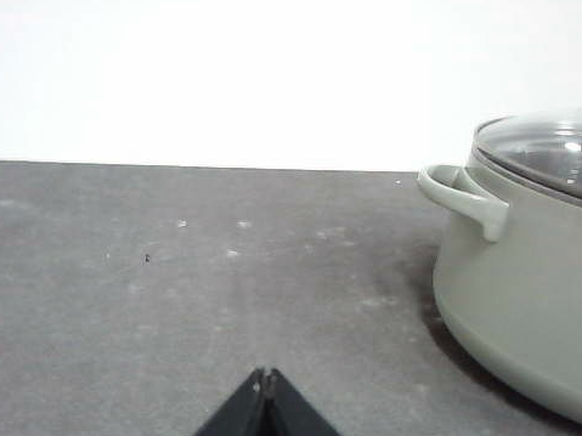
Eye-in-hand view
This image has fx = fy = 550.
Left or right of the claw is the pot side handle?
right
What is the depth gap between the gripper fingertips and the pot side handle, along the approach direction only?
around 22.0 centimetres
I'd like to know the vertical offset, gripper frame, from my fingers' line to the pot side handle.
up: 0.5 centimetres
